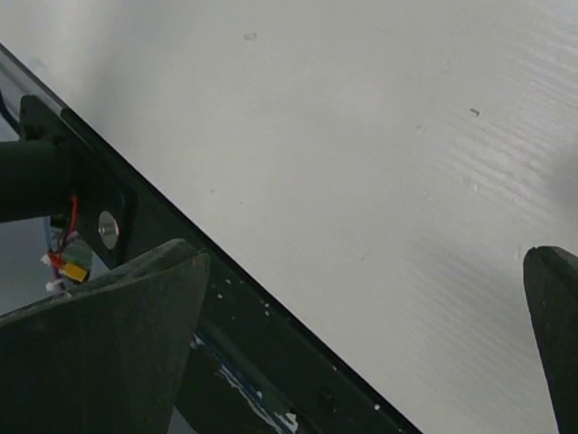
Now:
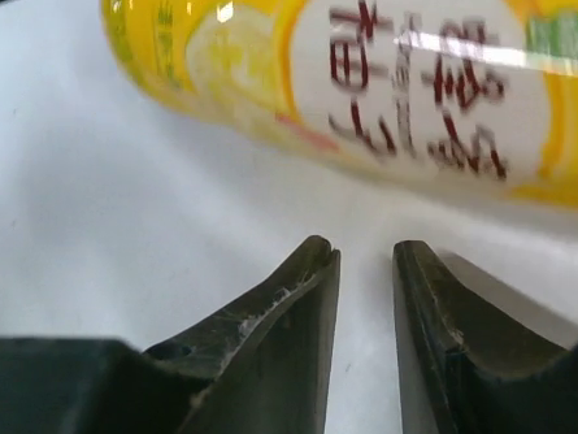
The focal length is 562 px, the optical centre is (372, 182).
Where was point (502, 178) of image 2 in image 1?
out of view
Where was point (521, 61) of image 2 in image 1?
out of view
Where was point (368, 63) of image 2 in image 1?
out of view
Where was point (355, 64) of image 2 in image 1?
out of view
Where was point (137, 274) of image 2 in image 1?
out of view
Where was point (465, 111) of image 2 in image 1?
out of view
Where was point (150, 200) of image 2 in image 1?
out of view
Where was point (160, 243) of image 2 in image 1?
out of view
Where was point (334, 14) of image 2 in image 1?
out of view
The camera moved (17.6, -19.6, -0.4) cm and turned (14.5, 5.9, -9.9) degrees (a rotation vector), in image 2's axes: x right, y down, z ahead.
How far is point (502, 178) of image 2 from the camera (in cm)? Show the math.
Same point in image 1: out of view, so can't triangulate
Depth by eye: about 9.9 cm
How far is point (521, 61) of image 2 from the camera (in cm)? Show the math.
Same point in image 1: out of view, so can't triangulate
Depth by eye: about 8.6 cm
